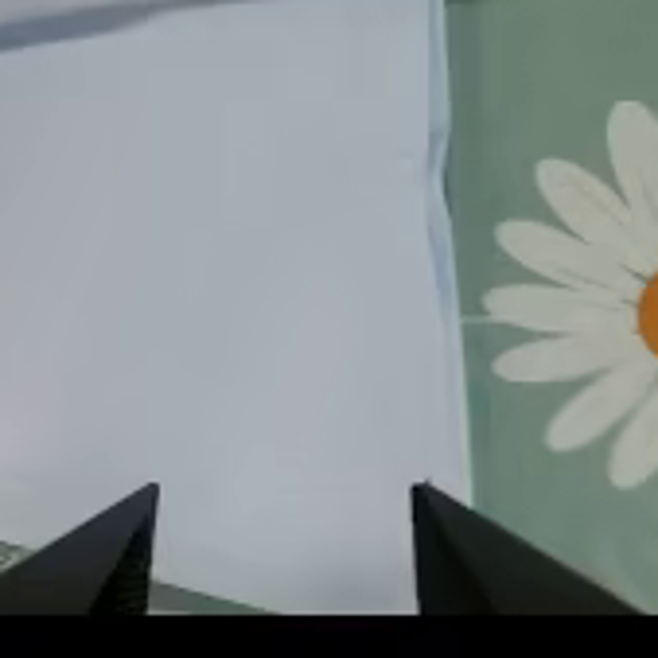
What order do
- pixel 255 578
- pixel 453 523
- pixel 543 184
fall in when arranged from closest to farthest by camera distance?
pixel 453 523 < pixel 543 184 < pixel 255 578

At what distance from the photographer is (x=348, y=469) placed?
0.982 feet

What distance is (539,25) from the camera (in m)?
0.221

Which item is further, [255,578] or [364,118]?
[255,578]

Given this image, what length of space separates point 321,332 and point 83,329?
0.090 meters

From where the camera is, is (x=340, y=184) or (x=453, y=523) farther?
(x=340, y=184)

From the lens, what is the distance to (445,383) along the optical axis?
272mm

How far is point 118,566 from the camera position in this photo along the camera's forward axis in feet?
0.517

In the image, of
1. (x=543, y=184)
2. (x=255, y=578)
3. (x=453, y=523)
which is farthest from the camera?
(x=255, y=578)

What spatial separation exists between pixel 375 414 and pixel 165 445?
0.085 metres

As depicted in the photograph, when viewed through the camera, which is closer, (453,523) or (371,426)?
(453,523)

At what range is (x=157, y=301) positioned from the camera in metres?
0.296

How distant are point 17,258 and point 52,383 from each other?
50mm

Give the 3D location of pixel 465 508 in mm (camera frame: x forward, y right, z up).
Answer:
(180, 27, -36)

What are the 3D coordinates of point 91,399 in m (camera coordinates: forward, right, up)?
(0.325, -0.088, -0.026)

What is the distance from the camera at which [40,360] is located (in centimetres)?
32.5

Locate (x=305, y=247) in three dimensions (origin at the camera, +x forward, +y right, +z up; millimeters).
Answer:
(268, -7, 25)

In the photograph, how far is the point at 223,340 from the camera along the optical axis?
0.963 feet

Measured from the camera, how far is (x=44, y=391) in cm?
33.2

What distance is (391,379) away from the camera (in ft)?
0.911

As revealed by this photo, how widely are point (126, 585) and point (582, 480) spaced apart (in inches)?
6.09

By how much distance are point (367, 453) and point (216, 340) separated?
62mm

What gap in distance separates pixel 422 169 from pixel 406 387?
0.227 ft
